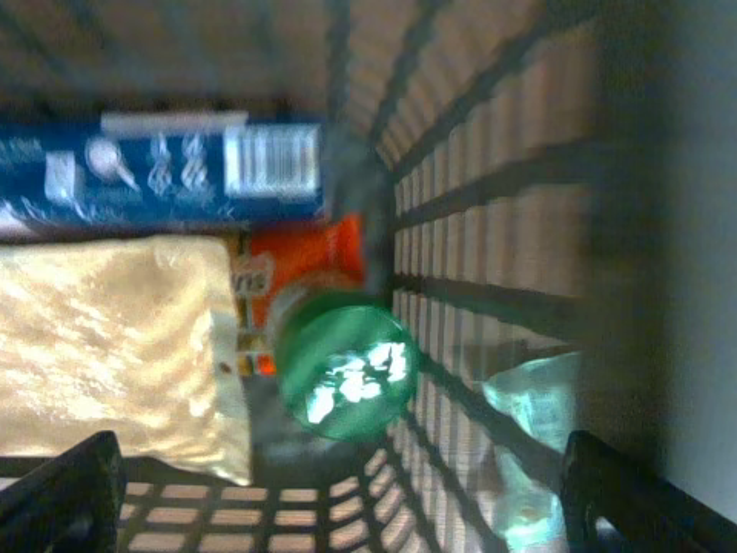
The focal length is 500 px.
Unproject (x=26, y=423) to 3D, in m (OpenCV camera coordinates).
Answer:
(-0.204, 0.088, 0.286)

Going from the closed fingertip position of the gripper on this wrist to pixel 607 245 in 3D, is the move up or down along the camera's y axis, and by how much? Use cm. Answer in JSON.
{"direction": "up", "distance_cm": 4.1}

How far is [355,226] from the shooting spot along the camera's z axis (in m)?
0.300

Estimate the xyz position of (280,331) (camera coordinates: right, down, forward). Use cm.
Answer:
(-4.2, 2.6, 23.7)

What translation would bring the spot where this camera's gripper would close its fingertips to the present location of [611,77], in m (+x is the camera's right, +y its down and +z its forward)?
(0.051, -0.073, 0.002)

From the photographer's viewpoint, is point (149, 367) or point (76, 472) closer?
point (76, 472)

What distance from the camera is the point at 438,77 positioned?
0.609ft

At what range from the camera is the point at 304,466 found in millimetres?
324

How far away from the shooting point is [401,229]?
0.283 meters

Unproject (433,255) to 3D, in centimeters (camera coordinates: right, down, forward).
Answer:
(2.8, -0.9, 21.6)

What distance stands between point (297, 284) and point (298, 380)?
0.246 feet

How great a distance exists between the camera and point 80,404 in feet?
0.946

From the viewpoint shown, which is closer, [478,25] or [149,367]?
[478,25]

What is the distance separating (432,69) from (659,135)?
0.381 feet

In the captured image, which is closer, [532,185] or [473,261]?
[532,185]

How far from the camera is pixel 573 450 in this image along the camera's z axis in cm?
9.2

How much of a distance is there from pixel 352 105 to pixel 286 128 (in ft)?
0.138

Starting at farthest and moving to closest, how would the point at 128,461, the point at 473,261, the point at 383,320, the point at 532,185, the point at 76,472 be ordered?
the point at 128,461 > the point at 383,320 > the point at 473,261 > the point at 532,185 > the point at 76,472

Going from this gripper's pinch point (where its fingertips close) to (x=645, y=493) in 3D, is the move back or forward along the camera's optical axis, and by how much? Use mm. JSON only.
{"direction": "back", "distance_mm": 23}

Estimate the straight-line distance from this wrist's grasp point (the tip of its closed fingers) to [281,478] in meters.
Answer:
0.245

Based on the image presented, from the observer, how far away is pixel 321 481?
313 millimetres

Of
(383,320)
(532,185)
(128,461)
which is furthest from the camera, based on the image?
(128,461)

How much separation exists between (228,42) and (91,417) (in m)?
0.227

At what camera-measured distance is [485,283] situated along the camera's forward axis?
161mm

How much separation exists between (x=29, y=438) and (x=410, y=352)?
0.795 feet

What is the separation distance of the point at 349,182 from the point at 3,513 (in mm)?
263

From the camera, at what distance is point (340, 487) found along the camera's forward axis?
30.8cm
